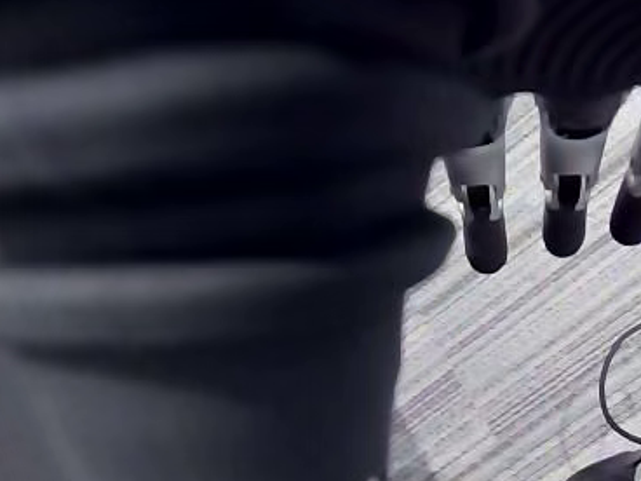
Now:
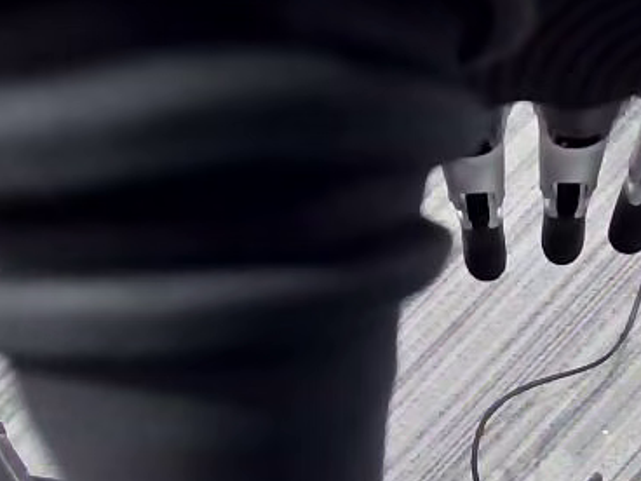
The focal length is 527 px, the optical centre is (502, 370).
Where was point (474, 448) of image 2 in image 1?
[605, 365]
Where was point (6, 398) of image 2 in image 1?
hidden
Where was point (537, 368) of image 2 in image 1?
out of view
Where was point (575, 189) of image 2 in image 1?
on the gripper
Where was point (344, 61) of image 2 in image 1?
on the gripper
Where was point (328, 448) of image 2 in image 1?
on the gripper
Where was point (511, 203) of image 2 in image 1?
out of view
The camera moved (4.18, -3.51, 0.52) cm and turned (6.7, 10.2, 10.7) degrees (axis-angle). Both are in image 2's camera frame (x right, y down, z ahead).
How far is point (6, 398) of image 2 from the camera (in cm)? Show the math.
Match in image 1: hidden, so can't triangulate
Estimated depth ≈ 72.9 cm
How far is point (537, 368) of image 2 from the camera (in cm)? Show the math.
Match in image 1: out of view, so can't triangulate
Estimated depth ≈ 65.7 cm
